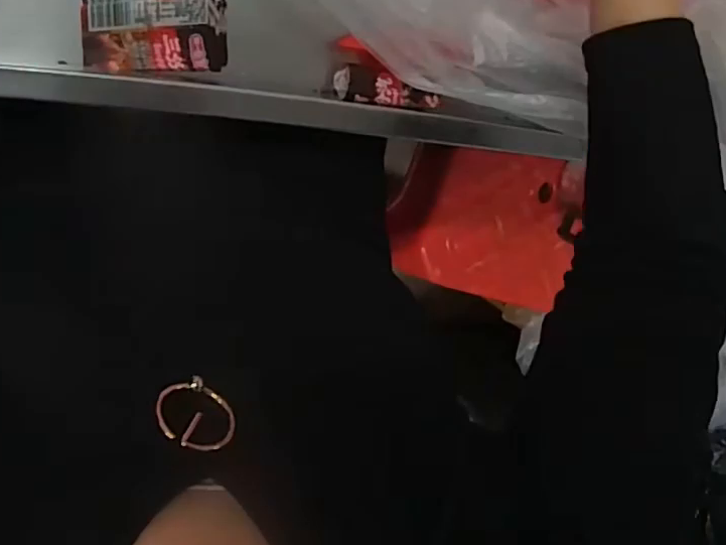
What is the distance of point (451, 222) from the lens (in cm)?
68.7

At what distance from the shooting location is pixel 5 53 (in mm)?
316

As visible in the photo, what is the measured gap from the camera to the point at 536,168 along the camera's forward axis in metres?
0.709

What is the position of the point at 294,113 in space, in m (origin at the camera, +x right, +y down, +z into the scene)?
(-0.046, -0.108, 0.410)

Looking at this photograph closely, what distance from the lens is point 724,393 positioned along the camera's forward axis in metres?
0.695

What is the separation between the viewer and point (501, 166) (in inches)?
27.03

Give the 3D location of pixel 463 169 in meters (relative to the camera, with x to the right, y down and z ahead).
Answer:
(0.112, -0.111, 0.674)

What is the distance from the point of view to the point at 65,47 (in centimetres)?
33.0

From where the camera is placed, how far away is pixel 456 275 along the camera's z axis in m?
0.705

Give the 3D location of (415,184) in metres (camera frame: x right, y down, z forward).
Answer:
(0.061, -0.102, 0.719)

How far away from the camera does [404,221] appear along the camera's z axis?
2.445 feet

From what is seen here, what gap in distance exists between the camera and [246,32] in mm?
376
